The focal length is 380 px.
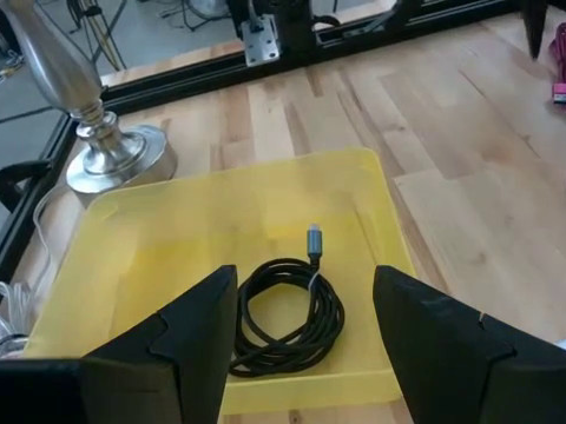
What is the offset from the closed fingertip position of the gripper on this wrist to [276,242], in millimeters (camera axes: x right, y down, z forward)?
(-14, 9, 265)

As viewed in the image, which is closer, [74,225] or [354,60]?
[74,225]

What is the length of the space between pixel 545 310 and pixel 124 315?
34.3cm

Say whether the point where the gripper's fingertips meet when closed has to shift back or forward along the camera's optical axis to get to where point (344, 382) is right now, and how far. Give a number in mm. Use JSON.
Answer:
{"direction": "forward", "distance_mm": 95}

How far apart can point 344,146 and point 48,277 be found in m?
0.364

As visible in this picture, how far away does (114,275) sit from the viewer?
36.8 centimetres

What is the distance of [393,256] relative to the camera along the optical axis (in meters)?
0.290

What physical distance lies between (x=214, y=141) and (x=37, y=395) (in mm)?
513

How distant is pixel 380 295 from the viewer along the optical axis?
10.1 cm

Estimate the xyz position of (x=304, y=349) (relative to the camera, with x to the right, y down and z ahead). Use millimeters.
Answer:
(15, 99, 273)

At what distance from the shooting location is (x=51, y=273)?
40.7cm

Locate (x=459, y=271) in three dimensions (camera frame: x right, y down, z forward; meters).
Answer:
(0.143, 0.049, 0.313)

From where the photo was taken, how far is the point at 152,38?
3.283m

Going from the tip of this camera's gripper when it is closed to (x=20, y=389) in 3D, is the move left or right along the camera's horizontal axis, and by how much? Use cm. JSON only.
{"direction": "left", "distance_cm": 3.1}

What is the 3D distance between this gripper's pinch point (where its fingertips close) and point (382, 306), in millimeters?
22

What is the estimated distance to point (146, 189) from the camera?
0.363 m

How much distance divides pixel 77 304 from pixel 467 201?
0.358 m

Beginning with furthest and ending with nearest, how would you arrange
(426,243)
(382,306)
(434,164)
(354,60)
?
(354,60) → (434,164) → (426,243) → (382,306)

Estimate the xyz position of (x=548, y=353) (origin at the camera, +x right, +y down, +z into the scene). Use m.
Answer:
(0.042, 0.022, 0.060)

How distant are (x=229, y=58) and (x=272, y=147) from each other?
0.862 ft

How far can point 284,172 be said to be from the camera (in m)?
0.355

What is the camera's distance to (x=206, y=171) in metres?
0.484

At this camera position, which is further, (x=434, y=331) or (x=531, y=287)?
(x=531, y=287)

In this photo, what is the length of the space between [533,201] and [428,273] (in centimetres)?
12.4

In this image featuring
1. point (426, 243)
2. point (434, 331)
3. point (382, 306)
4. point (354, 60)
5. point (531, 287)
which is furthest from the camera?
point (354, 60)

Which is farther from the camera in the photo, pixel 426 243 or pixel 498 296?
pixel 426 243

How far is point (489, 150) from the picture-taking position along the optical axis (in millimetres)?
406
